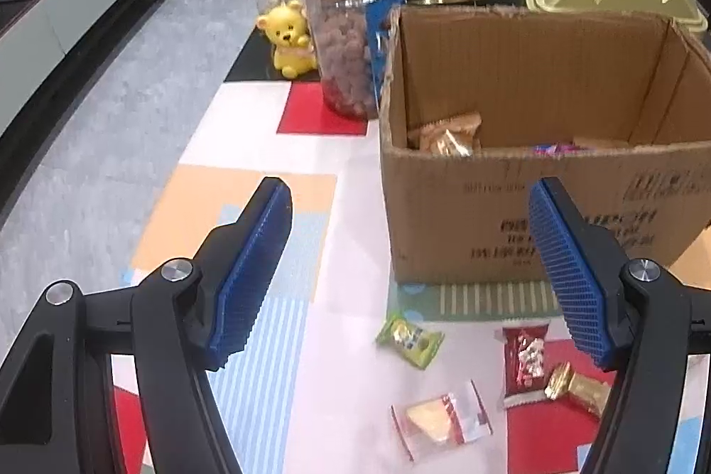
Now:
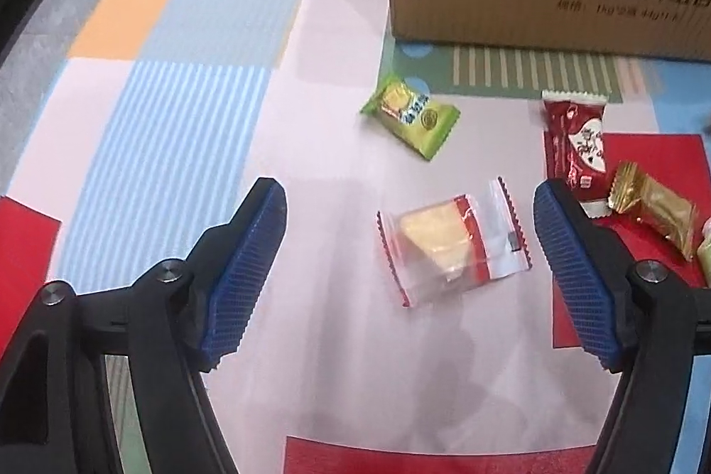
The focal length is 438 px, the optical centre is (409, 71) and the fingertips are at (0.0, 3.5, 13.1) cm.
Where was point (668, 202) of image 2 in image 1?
[589, 389]
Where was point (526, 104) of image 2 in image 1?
[492, 326]
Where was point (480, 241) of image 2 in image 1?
[457, 421]
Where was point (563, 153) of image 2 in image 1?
[514, 364]
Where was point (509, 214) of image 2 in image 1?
[478, 403]
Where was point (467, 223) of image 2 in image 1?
[449, 411]
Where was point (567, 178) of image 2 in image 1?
[515, 380]
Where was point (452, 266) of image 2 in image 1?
[440, 438]
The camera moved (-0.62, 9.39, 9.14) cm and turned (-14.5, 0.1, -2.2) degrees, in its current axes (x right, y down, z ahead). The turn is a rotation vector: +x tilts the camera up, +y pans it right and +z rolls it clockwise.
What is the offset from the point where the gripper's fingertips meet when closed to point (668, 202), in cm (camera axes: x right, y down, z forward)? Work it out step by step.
Same point in image 1: (589, 389)
Lens distortion: too large to triangulate
Depth by eye ≈ 16.8 cm
Right of the camera ≈ 11.8 cm
Down from the camera ≈ 6.0 cm
Offset = (right, down, depth) − fingertips = (11.8, 6.0, 16.8) − (0.0, 3.5, 13.1) = (11.8, 2.5, 3.7) cm
If I closed now, would that point be between the fingertips? no
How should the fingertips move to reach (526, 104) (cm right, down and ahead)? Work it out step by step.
Same point in image 1: (492, 326)
Lens distortion: too large to triangulate
Depth by eye ≈ 21.8 cm
Right of the camera ≈ 6.0 cm
Down from the camera ≈ 1.7 cm
Offset = (right, down, depth) − fingertips = (6.0, 1.7, 21.8) − (0.0, 3.5, 13.1) = (6.0, -1.8, 8.7) cm
If I closed now, would that point be between the fingertips? no
